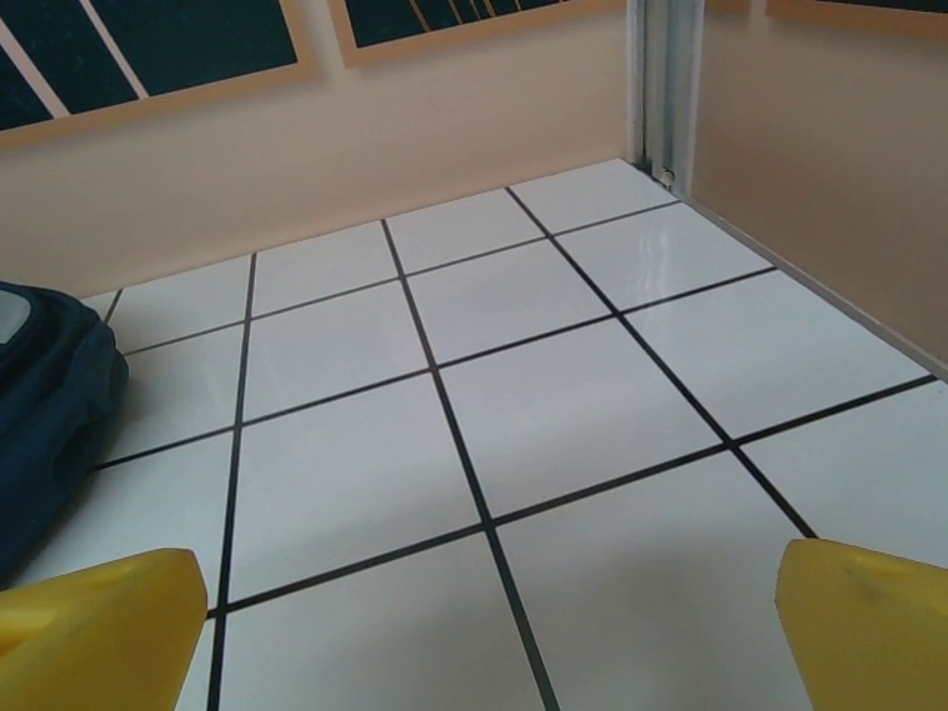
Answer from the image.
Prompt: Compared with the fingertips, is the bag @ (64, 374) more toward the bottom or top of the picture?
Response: top

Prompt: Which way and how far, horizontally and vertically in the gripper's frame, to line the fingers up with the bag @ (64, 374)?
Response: left: 196 millimeters, then down: 55 millimeters

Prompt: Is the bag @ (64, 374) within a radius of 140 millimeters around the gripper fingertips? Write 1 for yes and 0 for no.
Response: 0

